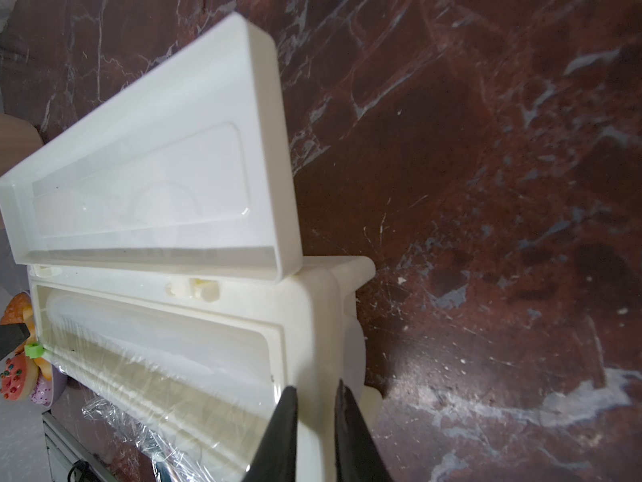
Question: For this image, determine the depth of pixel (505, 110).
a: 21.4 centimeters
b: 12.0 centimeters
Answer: b

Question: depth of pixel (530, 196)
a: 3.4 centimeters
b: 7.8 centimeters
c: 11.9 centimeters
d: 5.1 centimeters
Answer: c

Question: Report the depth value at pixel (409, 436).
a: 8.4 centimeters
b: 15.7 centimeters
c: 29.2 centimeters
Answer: b

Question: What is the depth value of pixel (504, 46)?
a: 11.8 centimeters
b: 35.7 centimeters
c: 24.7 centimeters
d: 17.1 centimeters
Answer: a

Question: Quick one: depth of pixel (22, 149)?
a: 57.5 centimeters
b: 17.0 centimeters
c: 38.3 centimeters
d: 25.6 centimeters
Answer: c

